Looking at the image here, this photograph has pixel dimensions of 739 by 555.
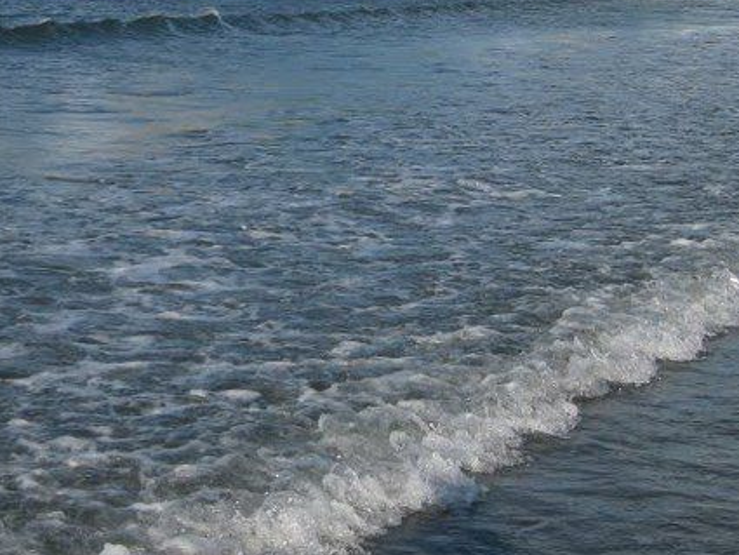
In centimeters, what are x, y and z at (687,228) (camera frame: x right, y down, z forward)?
(254, -41, 1138)

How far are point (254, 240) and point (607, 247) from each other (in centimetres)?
266

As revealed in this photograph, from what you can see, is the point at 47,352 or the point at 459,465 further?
the point at 47,352

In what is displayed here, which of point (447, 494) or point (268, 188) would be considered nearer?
point (447, 494)

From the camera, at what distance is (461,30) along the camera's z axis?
42.1 meters

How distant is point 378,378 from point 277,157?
8218 millimetres

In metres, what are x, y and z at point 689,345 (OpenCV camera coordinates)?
(1.82, 0.37, 8.21)

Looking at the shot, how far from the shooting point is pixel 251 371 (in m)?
7.28

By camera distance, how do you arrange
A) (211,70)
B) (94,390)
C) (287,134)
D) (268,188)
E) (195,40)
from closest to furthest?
(94,390), (268,188), (287,134), (211,70), (195,40)

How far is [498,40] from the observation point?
37.5 meters

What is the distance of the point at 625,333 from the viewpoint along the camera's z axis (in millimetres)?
8179

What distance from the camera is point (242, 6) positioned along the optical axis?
56.7 m

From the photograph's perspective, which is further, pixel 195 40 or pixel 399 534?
pixel 195 40

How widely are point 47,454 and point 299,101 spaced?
15852mm

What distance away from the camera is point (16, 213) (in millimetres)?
11298

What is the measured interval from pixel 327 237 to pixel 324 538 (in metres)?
5.57

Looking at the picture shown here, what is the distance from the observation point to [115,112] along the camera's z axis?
63.8 ft

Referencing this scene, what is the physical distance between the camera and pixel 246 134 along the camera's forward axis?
1711 cm

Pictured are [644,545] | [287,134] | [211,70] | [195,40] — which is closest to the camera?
[644,545]

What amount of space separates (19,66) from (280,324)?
20.9m

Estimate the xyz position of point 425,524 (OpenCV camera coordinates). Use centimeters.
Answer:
(21, 97, 562)

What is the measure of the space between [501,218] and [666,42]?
26.9 meters

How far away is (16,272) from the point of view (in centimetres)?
921
